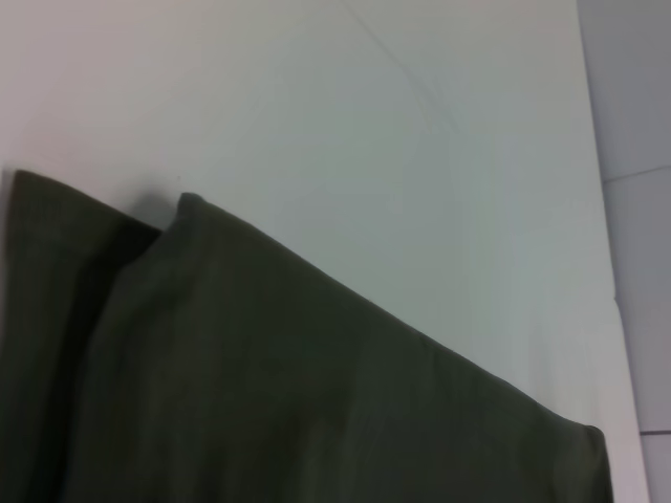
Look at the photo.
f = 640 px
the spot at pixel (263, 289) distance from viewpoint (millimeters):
282
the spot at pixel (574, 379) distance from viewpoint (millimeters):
654
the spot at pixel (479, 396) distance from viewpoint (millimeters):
453
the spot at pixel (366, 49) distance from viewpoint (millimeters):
424
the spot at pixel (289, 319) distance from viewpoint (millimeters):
296
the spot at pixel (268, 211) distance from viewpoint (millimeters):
301
